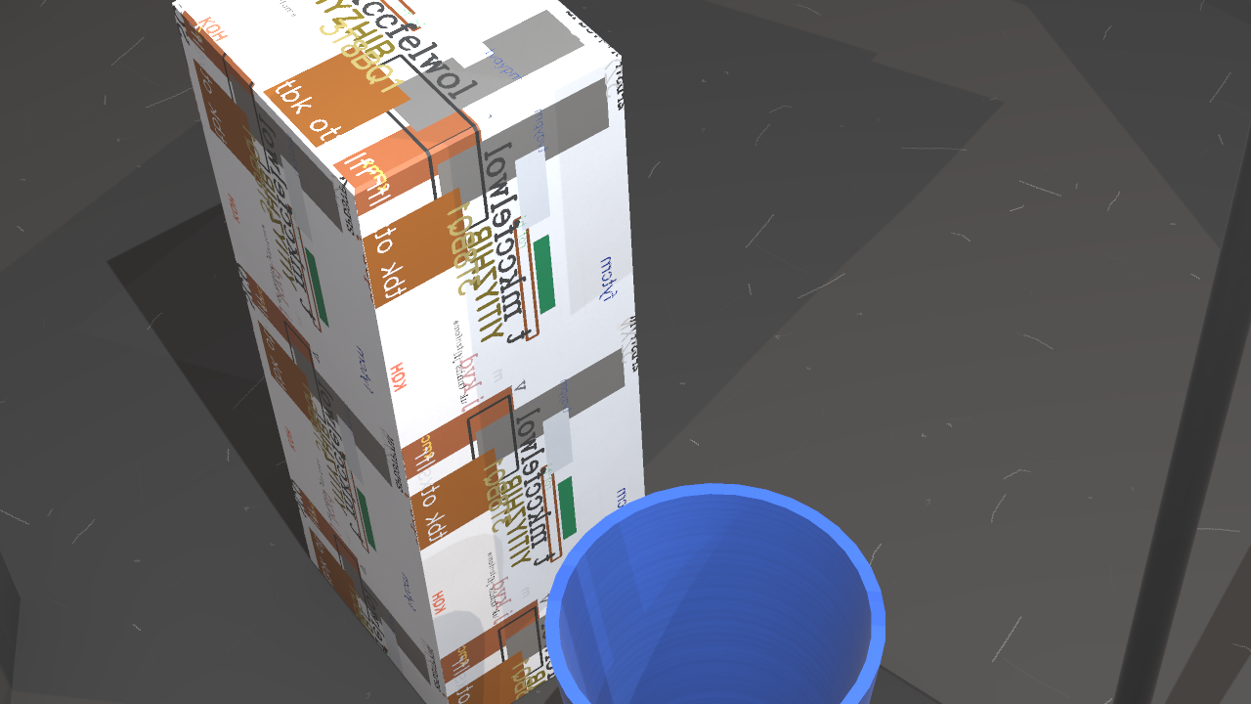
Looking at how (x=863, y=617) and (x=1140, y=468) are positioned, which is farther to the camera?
(x=1140, y=468)

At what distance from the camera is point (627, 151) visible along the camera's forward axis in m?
0.725

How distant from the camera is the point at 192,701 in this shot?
593 millimetres

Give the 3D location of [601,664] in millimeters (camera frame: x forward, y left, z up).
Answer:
(509, 5, -72)

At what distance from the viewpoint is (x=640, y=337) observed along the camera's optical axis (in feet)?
2.202

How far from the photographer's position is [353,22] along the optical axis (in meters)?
0.461

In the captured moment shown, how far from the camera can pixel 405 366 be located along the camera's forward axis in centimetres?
47.1

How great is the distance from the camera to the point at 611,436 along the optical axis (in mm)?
538

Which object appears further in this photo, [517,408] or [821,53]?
[821,53]

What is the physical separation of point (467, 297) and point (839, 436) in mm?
201

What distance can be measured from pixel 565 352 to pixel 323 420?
68mm

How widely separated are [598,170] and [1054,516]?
0.701 feet

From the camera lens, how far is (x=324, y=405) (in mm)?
525

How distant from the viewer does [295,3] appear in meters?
0.466

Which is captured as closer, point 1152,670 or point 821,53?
point 1152,670

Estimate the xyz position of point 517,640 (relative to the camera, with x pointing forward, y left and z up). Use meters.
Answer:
(0.570, 0.028, -0.074)

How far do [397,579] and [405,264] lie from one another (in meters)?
0.123

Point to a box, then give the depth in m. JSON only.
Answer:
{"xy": [433, 302], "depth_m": 0.464}
